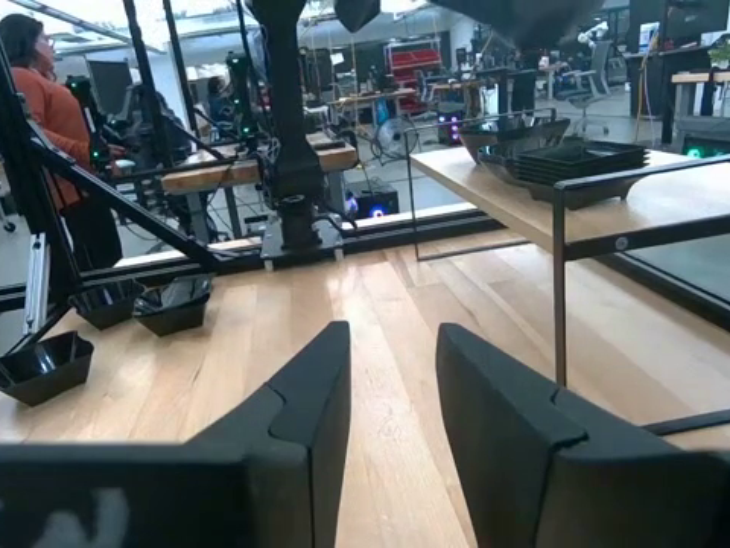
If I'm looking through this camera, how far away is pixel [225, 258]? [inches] 30.2 in
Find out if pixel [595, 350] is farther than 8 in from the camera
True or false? true
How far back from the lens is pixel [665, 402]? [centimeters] 37.8 cm
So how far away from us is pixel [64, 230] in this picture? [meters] 0.715 m
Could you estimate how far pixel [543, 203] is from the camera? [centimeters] 36.3 cm
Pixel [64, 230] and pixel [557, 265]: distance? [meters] 0.703 m
